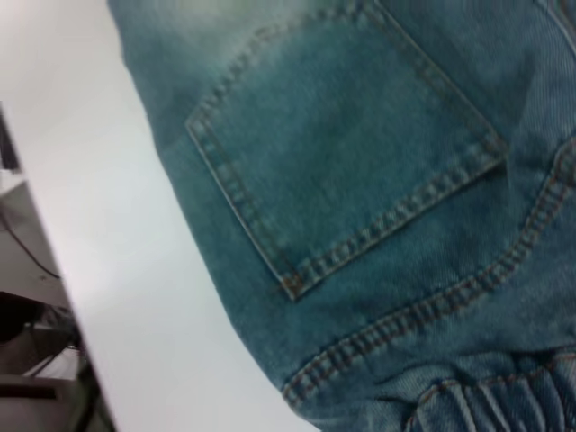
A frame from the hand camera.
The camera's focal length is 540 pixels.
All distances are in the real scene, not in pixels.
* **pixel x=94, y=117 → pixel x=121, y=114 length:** 1.7 cm
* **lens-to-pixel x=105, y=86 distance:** 31.7 cm
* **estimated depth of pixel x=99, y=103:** 31.4 cm
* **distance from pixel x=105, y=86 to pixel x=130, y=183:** 6.3 cm
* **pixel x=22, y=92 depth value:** 33.4 cm
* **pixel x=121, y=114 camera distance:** 30.8 cm
